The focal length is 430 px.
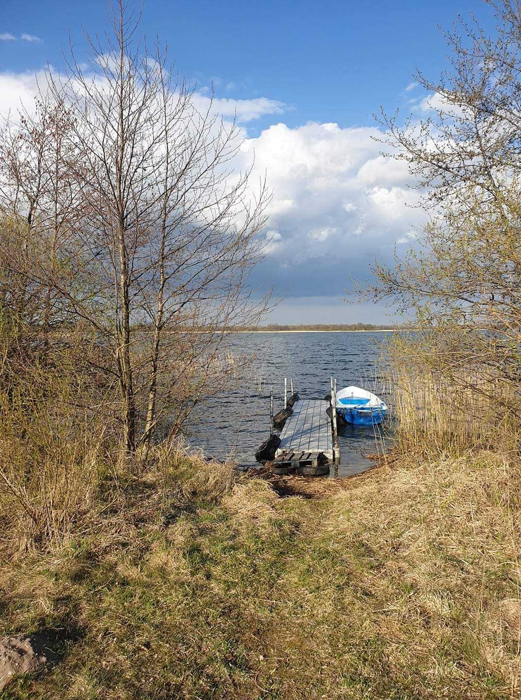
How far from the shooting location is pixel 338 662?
2.94m

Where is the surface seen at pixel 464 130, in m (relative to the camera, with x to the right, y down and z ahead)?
(2.91, -3.13, 6.21)

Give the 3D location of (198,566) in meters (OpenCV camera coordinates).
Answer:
(-0.58, 2.02, 4.06)

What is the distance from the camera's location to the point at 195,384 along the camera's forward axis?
20.0 ft

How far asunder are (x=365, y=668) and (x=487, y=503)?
2.62 m

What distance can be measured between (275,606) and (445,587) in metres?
1.42

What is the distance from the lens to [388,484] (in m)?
6.14

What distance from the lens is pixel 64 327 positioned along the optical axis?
6102 millimetres

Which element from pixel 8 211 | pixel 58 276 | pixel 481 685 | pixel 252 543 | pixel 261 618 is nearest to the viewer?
pixel 481 685

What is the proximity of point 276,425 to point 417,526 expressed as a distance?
13044mm

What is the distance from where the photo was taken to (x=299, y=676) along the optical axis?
2838 mm

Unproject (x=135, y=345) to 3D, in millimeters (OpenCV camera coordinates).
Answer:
(-1702, -63, 5934)

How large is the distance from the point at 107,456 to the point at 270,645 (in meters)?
3.31

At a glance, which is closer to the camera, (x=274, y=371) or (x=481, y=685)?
(x=481, y=685)

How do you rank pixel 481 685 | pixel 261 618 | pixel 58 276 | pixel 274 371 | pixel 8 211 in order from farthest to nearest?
pixel 274 371, pixel 8 211, pixel 58 276, pixel 261 618, pixel 481 685

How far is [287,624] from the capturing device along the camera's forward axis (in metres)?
3.35

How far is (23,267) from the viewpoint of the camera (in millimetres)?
5324

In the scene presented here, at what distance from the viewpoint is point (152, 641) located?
3.15 m

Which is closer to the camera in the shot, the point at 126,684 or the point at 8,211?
the point at 126,684

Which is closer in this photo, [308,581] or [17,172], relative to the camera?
[308,581]

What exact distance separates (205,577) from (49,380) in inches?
106

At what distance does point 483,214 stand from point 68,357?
215 inches

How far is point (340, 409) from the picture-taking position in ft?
59.9
